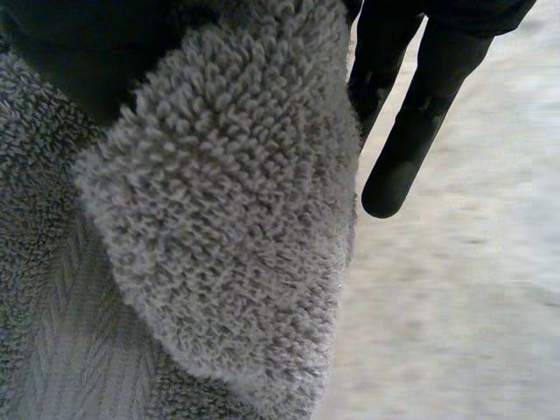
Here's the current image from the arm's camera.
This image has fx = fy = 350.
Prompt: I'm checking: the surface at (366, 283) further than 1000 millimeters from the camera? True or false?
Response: false

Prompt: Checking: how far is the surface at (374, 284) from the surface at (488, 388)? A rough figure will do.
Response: In the real scene, the surface at (374, 284) and the surface at (488, 388) are separated by 20 centimeters, point to point.

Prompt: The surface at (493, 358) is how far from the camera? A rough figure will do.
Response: The distance from the camera to the surface at (493, 358) is 47 centimeters.

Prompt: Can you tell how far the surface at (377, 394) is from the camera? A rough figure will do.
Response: Seen from the camera, the surface at (377, 394) lies at a depth of 48 centimeters.

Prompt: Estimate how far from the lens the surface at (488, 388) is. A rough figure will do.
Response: The depth of the surface at (488, 388) is 46 centimeters.

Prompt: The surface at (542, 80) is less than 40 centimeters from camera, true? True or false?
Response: false

